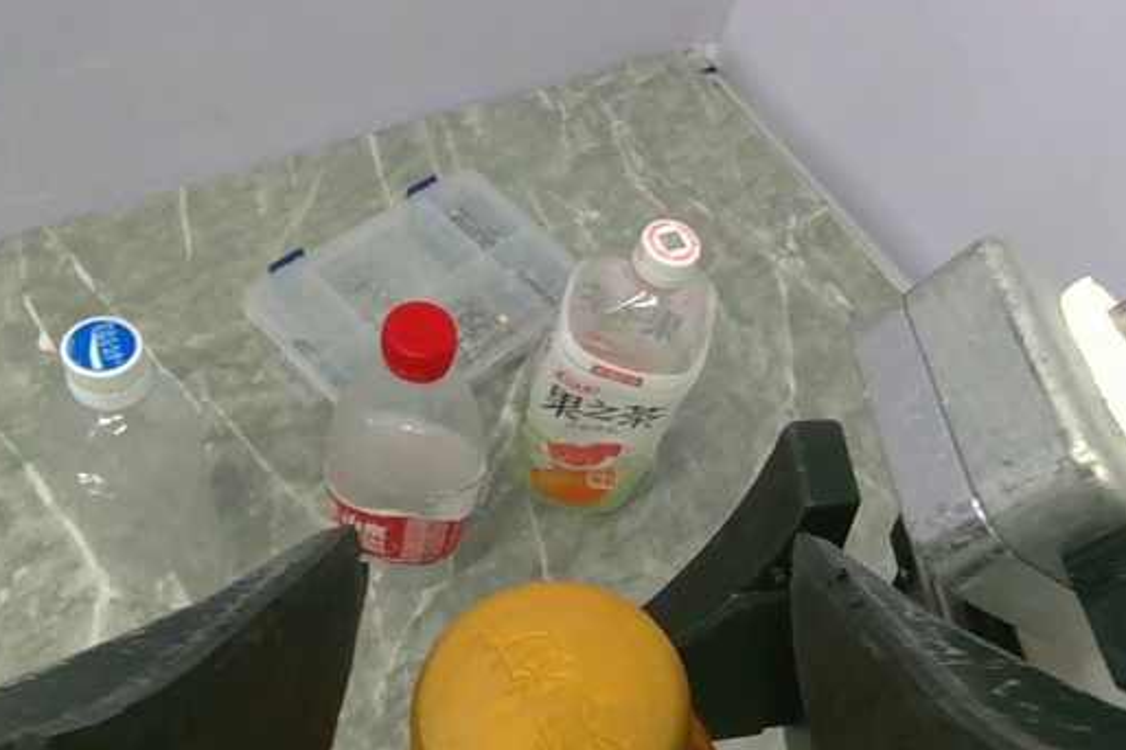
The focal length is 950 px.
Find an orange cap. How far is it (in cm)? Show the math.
Pixel: (550, 700)
Opposite edges: (410, 741), (691, 741)
Size in pixels = 691 - 410 = 281 px
True size ~ 3.9 cm
Depth = focal length * true size / size in pixels = 950 * 3.9 / 281 = 13.2 cm
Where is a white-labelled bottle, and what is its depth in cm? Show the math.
Pixel: (408, 459)
Opposite edges: (331, 434), (480, 434)
Size in pixels = 480 - 331 = 149 px
True size ~ 7.1 cm
Depth = focal length * true size / size in pixels = 950 * 7.1 / 149 = 45.3 cm
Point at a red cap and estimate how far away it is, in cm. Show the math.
Pixel: (421, 327)
Opposite edges: (420, 301), (420, 382)
Size in pixels = 382 - 301 = 81 px
True size ~ 3.4 cm
Depth = focal length * true size / size in pixels = 950 * 3.4 / 81 = 39.9 cm
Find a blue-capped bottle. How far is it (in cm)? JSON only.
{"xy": [130, 485], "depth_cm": 41.2}
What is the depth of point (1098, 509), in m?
0.099
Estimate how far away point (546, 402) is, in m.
0.528
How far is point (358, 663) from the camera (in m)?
0.542
